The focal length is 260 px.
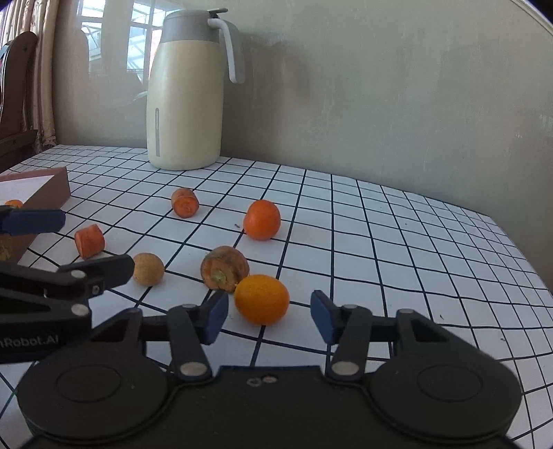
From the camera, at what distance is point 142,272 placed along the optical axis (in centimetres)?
17.9

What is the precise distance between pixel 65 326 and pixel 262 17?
1.752ft

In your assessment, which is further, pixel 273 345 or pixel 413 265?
pixel 413 265

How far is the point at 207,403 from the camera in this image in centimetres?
4.6

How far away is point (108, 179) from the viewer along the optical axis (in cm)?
35.5

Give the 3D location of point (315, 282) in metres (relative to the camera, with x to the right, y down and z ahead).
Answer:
(0.038, 0.040, 0.219)

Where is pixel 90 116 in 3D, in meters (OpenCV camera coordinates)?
(-0.496, -0.328, 0.521)

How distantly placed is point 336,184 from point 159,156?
29.7 centimetres

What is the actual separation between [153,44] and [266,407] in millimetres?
639

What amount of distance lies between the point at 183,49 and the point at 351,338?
0.416m

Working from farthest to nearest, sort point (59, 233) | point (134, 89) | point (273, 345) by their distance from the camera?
1. point (134, 89)
2. point (59, 233)
3. point (273, 345)

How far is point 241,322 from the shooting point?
0.576 ft

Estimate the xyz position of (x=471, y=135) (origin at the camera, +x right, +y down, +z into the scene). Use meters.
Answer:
(0.408, -0.204, 0.378)

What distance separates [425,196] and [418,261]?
0.284 metres

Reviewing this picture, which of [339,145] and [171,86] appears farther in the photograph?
[339,145]

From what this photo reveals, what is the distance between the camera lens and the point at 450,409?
0.036 meters

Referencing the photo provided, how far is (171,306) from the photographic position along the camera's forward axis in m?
0.178

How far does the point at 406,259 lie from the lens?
261 millimetres

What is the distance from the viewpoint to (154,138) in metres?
0.369

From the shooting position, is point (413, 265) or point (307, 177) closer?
point (413, 265)

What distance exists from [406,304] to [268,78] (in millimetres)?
437

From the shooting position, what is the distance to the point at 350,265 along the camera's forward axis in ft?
0.799

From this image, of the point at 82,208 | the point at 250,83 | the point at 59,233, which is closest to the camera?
the point at 59,233
